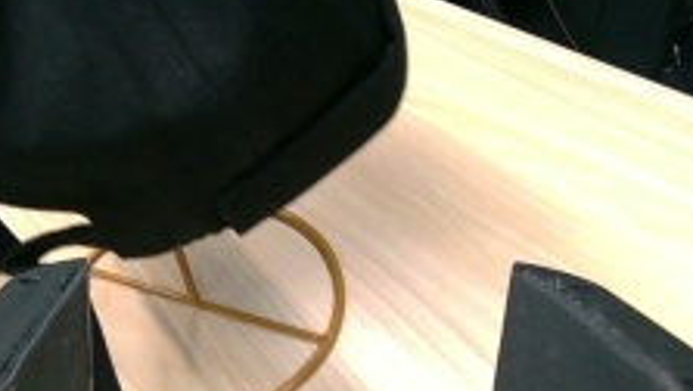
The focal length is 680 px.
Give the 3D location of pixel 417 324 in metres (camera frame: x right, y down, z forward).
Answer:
(0.034, 0.063, 0.337)

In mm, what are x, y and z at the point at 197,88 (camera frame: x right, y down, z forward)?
(-40, -29, 180)

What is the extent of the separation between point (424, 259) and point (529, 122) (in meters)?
0.133

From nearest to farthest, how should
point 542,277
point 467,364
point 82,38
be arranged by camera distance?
point 542,277, point 82,38, point 467,364

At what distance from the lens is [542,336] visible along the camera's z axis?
0.092 metres

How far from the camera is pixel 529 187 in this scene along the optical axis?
405 millimetres

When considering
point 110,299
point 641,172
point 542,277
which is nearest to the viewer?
point 542,277

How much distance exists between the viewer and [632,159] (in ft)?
1.364

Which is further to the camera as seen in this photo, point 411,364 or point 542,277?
point 411,364

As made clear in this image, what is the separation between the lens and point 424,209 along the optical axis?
1.303ft

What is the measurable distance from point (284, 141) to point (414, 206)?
0.672ft

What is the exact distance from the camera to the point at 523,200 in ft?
1.302

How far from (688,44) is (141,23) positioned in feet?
4.754

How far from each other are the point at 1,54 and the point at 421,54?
0.387 m

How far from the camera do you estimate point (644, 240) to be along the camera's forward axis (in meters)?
0.368

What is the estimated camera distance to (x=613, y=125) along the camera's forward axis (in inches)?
17.29

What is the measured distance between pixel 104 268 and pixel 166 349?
78 mm

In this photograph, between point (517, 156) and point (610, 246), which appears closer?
point (610, 246)

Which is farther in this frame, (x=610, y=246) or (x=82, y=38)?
(x=610, y=246)

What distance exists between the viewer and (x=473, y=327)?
333 mm

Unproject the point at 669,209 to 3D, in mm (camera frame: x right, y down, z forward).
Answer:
(164, 9, 383)

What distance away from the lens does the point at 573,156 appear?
422 mm

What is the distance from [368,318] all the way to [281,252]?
0.067m
